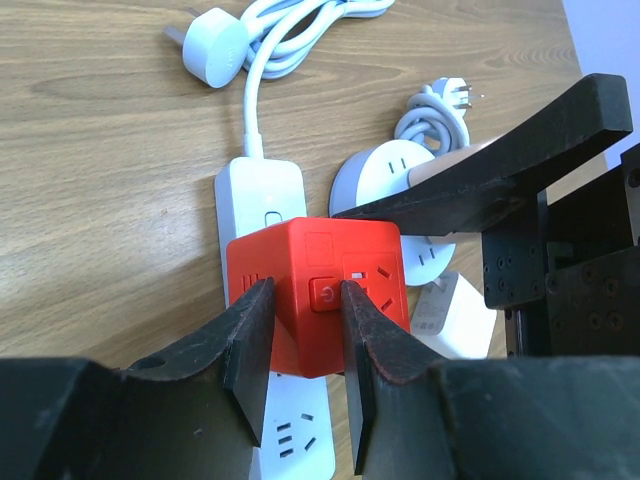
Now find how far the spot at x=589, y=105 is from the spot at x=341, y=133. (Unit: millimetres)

approx. 184 millimetres

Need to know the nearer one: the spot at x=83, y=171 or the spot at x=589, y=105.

the spot at x=589, y=105

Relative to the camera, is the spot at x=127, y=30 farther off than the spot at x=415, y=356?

yep

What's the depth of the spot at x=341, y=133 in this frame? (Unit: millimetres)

approx. 279 millimetres

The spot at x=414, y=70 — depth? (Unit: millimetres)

approx. 340 millimetres

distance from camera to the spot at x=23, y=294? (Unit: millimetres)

approx. 162 millimetres

